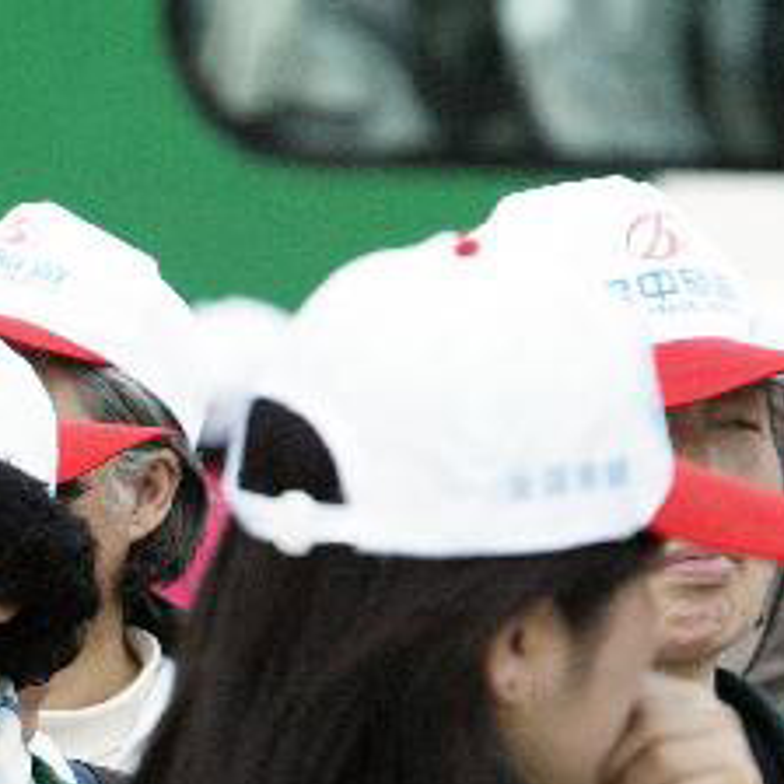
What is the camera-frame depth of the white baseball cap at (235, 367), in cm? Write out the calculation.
Opposite edges: (219, 299), (224, 447)
Actual span parallel to the image plane ~ 37.1 cm
Span in the image = sqrt((224 - 219)**2 + (447 - 299)**2) = 148 px
Focal length ~ 7620 px
Distance = focal length * actual span / span in the image = 7620 * 37.1 / 148 = 1910.1 cm
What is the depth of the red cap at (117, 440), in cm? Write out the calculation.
Opposite edges: (59, 435), (178, 435)
Actual span parallel to the image plane ~ 14.6 cm
Span in the image = 178 - 59 = 119 px
Distance = focal length * actual span / span in the image = 7620 * 14.6 / 119 = 934.9 cm
